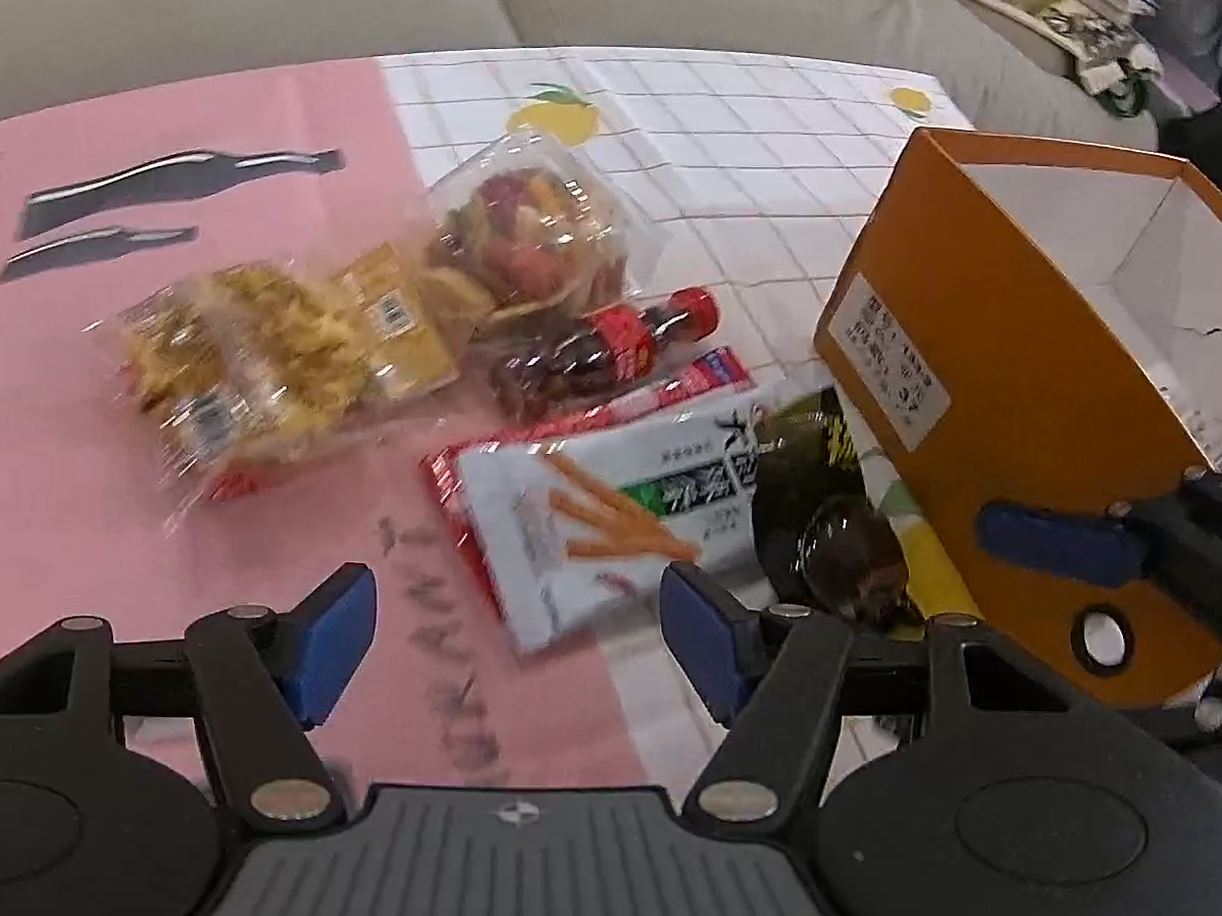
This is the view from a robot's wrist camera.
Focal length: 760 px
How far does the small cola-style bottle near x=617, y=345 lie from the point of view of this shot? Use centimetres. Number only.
27.5
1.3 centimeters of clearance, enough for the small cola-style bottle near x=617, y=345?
no
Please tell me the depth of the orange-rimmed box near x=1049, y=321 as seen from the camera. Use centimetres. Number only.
20.1
